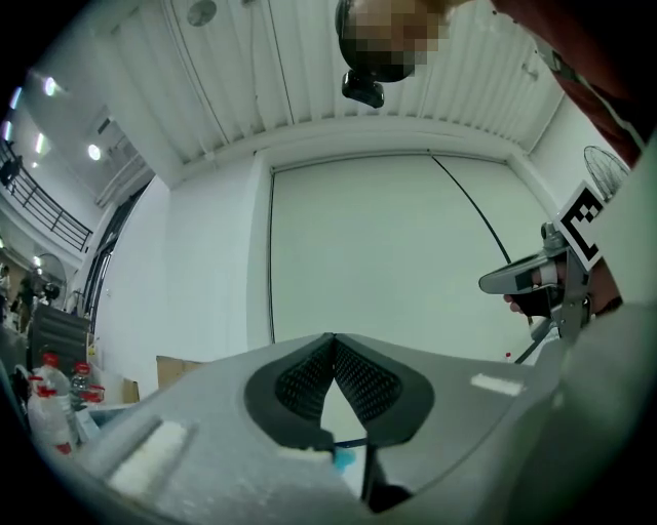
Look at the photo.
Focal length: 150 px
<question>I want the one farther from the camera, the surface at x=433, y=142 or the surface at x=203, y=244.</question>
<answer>The surface at x=433, y=142.</answer>
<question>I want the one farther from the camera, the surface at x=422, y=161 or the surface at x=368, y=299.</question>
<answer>The surface at x=422, y=161.</answer>
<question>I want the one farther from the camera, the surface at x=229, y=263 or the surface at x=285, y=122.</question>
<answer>The surface at x=285, y=122.</answer>
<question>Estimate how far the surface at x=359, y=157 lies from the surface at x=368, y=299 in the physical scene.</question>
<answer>1.34 metres.</answer>
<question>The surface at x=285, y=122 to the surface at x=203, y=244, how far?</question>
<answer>1.36 metres.</answer>
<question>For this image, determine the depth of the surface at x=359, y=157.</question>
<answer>1.35 metres.</answer>
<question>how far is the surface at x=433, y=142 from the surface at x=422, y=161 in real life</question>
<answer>0.37 metres.</answer>
